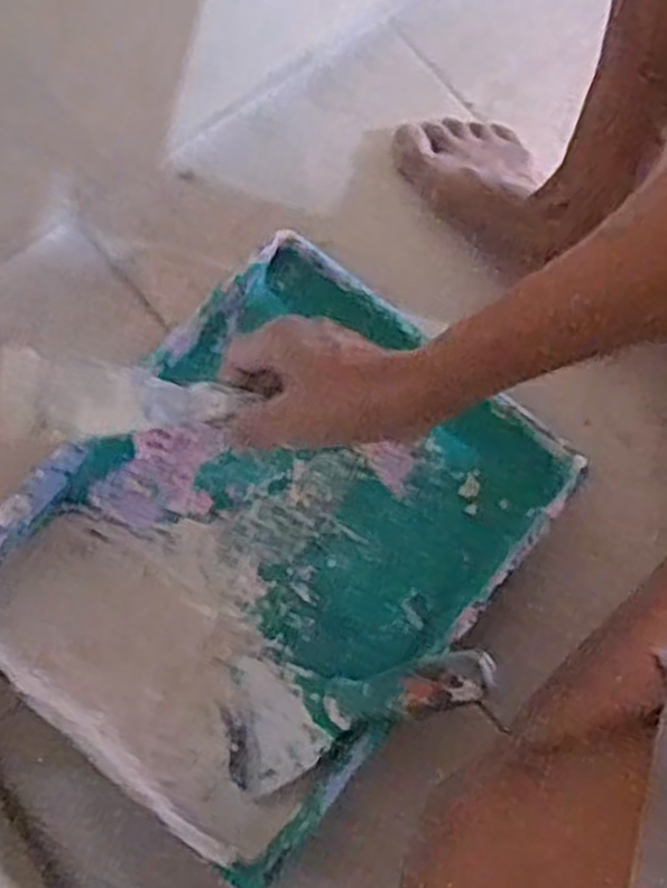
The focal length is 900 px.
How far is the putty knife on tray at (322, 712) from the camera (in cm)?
54.6
